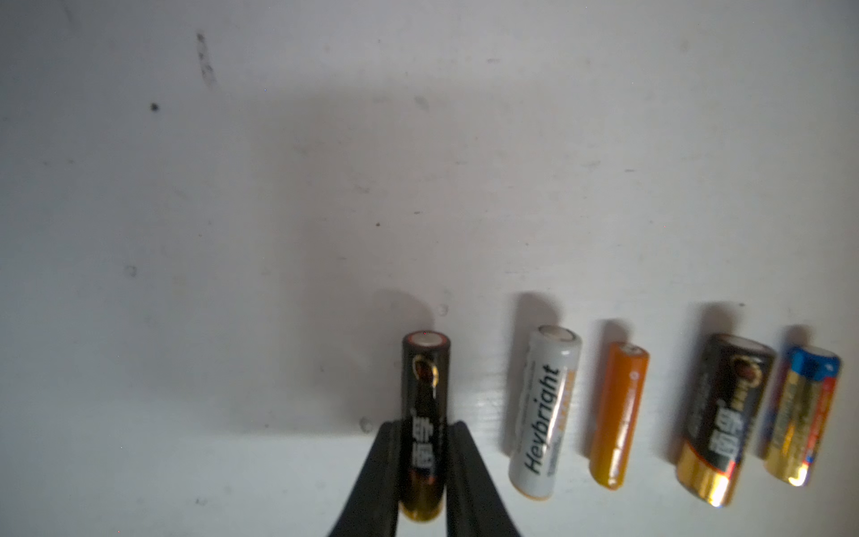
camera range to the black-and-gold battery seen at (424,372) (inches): 3.2
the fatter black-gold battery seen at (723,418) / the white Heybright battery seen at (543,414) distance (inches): 2.2
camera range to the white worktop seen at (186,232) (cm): 8.7
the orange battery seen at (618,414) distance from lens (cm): 9.2
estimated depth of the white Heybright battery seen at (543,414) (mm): 86
